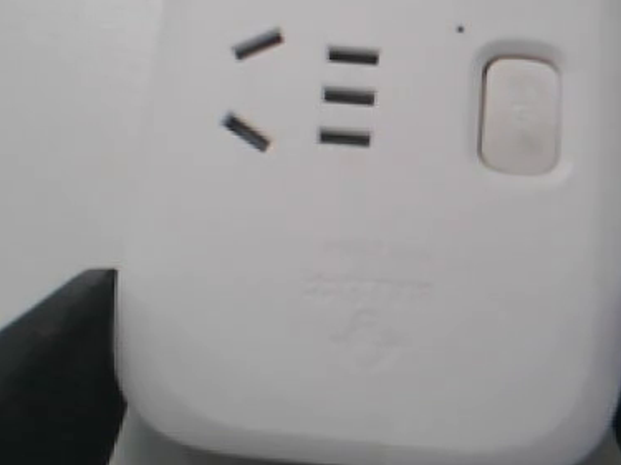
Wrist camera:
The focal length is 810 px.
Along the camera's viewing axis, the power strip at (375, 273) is 10.9 cm out.
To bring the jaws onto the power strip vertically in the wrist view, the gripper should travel 1.7 cm up.
